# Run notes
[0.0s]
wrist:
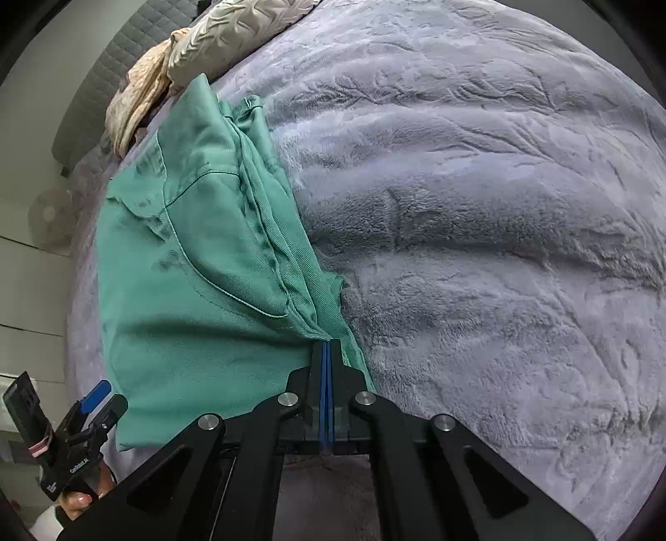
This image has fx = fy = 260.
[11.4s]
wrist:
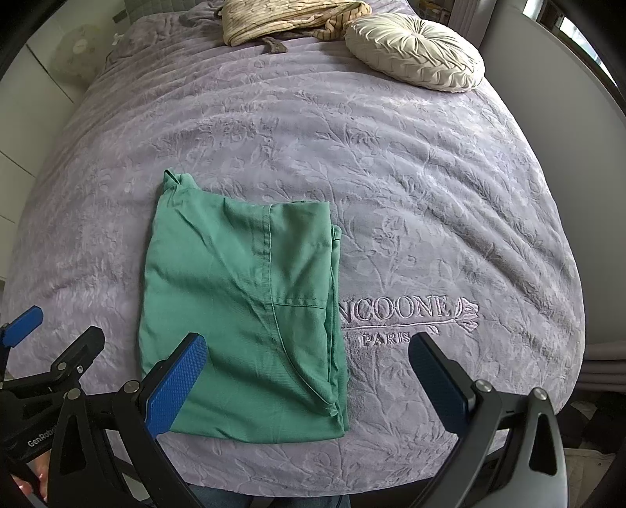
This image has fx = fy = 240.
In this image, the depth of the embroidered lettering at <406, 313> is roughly 27.5 cm.
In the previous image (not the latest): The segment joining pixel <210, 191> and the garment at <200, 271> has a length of 5.1 cm.
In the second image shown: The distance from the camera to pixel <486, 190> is 31.0 cm.
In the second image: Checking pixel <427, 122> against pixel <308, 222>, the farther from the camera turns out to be pixel <427, 122>.
